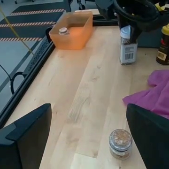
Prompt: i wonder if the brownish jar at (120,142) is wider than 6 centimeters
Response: No

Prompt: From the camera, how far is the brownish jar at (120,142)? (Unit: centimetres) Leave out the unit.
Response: 25.8

